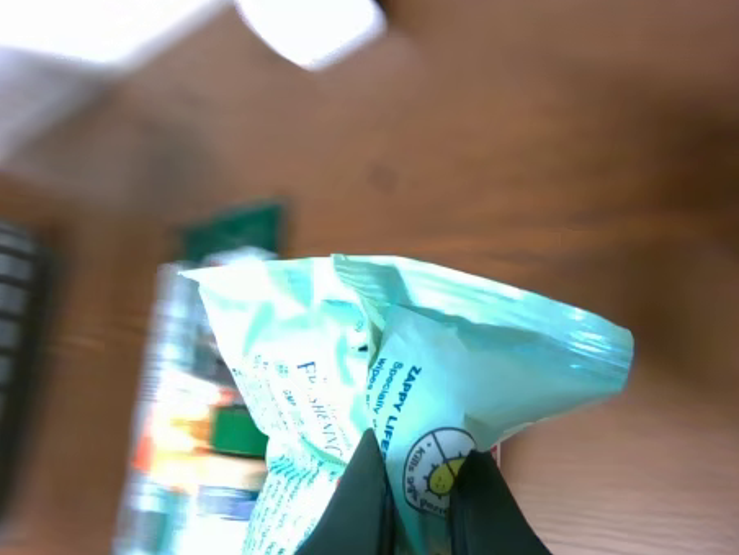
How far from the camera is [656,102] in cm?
26.1

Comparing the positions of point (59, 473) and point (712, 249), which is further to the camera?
point (59, 473)

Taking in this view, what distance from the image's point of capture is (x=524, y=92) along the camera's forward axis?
312mm

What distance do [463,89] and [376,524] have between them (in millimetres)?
322

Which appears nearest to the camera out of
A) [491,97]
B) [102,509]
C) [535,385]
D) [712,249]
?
[535,385]

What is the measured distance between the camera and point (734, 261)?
0.223 m

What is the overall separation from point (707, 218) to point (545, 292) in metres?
0.084

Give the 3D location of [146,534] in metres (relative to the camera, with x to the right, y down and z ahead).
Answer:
(-0.168, 0.195, 0.414)

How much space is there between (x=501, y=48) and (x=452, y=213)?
111 millimetres

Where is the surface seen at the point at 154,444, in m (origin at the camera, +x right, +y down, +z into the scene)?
(-0.150, 0.117, 0.385)

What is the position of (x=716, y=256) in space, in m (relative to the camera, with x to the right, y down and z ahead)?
(0.159, -0.010, 0.229)

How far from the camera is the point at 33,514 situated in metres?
0.558

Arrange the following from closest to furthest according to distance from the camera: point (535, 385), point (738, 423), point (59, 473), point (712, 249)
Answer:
point (535, 385), point (738, 423), point (712, 249), point (59, 473)

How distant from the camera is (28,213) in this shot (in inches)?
29.67

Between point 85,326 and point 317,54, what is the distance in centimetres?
37.5

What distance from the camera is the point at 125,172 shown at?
60.6 centimetres

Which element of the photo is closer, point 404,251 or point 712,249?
point 712,249

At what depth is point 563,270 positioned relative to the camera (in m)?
0.272

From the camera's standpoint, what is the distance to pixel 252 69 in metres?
0.499

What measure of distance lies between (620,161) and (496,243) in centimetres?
7.9

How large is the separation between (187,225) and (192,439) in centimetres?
21.5

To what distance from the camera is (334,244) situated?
0.381 m

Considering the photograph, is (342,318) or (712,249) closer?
(342,318)
